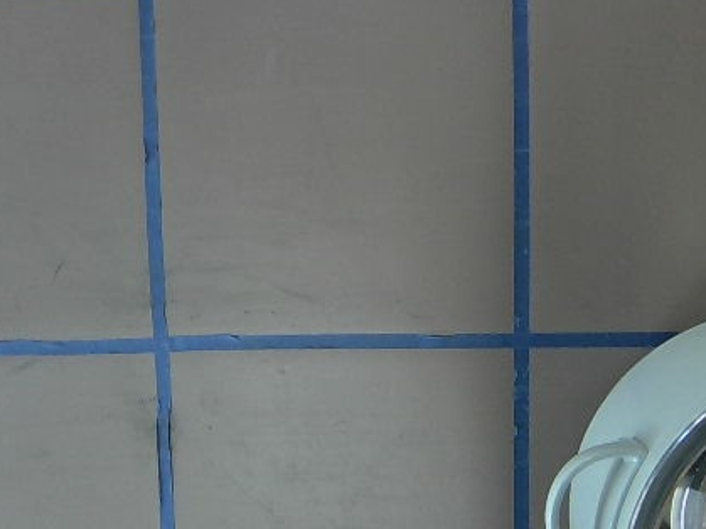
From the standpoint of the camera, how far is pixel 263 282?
0.515 meters

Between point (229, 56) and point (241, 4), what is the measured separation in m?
0.034

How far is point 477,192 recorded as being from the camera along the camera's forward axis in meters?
0.500

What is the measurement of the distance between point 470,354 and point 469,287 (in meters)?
0.044

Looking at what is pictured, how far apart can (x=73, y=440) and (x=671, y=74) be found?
0.460 meters

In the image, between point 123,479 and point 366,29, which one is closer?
point 366,29

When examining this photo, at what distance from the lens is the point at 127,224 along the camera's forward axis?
52.0 cm

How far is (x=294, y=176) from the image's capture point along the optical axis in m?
0.509

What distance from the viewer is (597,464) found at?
414mm

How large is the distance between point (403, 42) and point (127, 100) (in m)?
0.184

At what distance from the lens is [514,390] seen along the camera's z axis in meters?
0.507

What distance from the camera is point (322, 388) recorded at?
517mm

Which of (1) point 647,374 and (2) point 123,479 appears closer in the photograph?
(1) point 647,374

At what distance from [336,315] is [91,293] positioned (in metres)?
0.167

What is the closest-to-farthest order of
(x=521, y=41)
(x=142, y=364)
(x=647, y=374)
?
(x=647, y=374), (x=521, y=41), (x=142, y=364)

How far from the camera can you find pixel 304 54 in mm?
503

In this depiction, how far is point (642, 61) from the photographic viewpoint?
48.7cm

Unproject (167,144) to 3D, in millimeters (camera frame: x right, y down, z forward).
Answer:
(-122, -79, 514)

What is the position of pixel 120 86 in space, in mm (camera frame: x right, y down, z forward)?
(-153, -117, 514)

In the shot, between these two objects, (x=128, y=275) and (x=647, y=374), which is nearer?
(x=647, y=374)

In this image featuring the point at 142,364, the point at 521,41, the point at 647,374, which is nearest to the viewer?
the point at 647,374

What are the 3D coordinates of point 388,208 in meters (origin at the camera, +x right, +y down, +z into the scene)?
(0.023, -0.036, 0.505)

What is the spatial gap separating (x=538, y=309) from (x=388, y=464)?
0.142m
